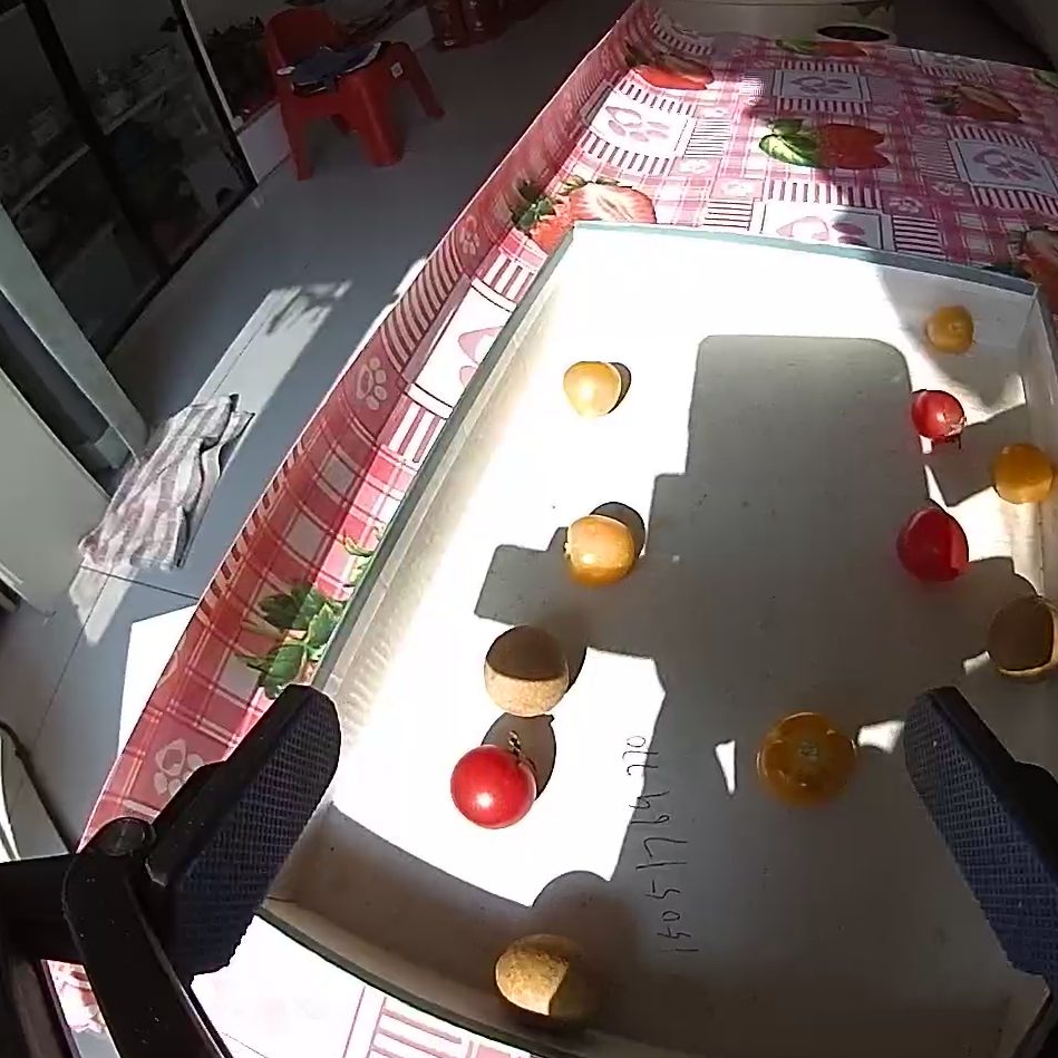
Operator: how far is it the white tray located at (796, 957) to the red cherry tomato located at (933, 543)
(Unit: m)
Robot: 0.124 m.
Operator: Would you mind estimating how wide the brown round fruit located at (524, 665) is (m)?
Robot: 0.023 m.
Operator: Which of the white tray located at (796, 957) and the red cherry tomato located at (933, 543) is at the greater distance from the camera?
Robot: The red cherry tomato.
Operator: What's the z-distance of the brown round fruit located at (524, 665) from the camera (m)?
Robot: 0.183 m.
